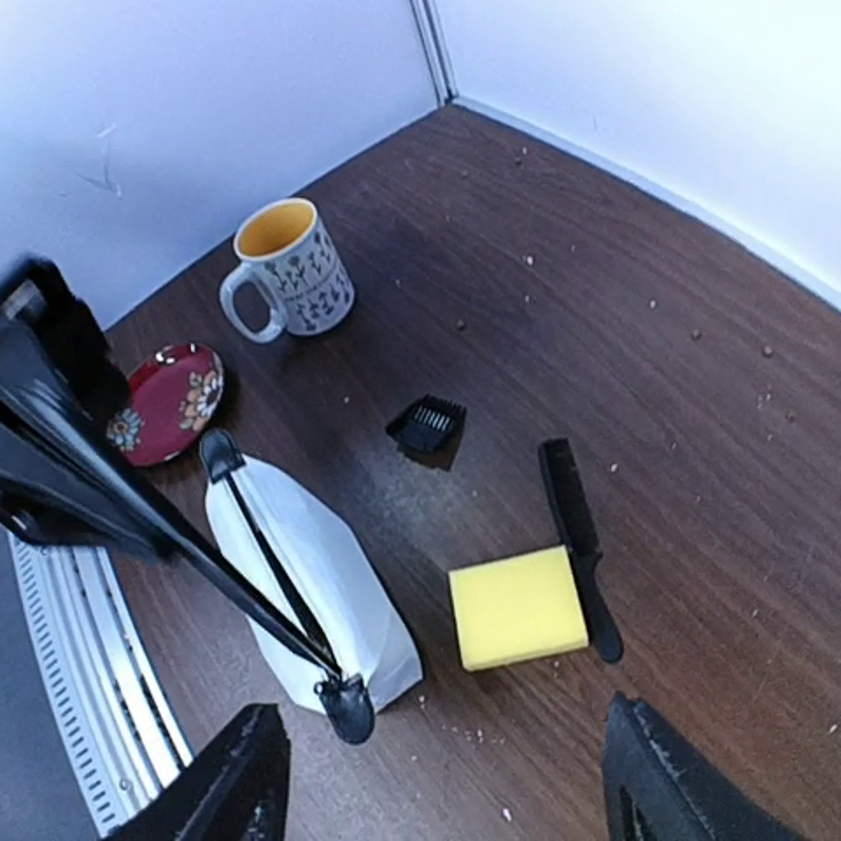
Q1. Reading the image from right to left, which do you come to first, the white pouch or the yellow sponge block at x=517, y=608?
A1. the yellow sponge block

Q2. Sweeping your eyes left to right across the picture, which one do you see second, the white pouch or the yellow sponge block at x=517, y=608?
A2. the yellow sponge block

